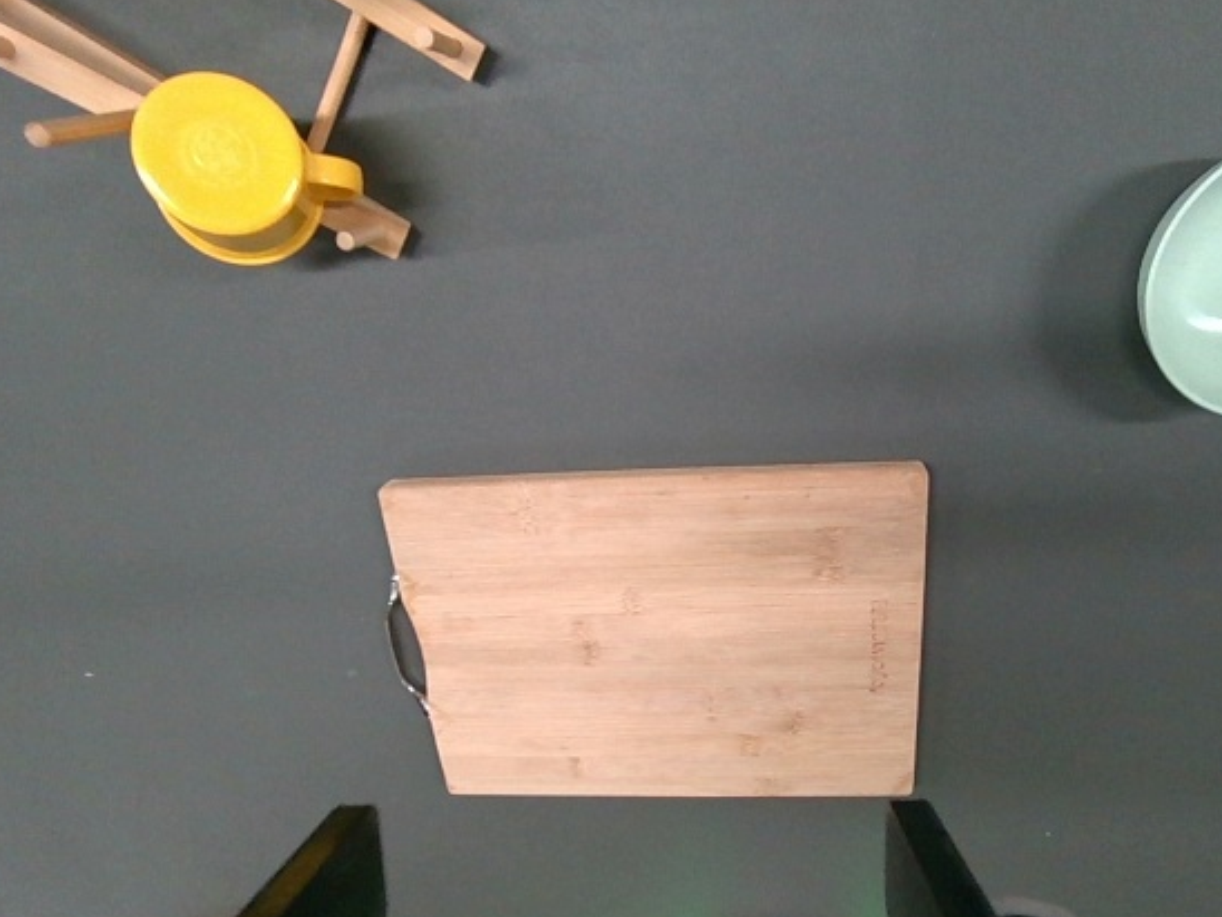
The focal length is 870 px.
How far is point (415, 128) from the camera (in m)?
0.45
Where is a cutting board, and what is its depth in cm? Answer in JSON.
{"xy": [636, 632], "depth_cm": 55.3}
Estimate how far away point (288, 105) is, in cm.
45.3
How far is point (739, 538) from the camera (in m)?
0.52
